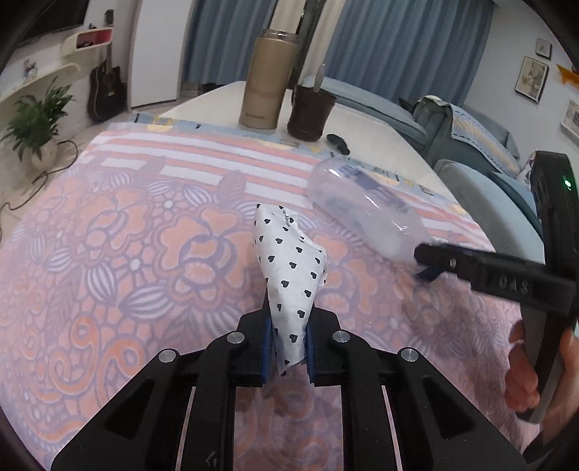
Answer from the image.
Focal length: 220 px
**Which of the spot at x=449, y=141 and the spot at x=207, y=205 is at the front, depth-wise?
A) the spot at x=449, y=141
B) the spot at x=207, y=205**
B) the spot at x=207, y=205

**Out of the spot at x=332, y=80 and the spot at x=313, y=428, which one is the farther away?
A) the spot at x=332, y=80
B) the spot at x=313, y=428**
A) the spot at x=332, y=80

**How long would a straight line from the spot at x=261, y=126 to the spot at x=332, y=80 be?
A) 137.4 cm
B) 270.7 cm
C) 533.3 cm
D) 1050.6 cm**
A) 137.4 cm

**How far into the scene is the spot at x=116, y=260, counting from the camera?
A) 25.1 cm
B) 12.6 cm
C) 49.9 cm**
B) 12.6 cm

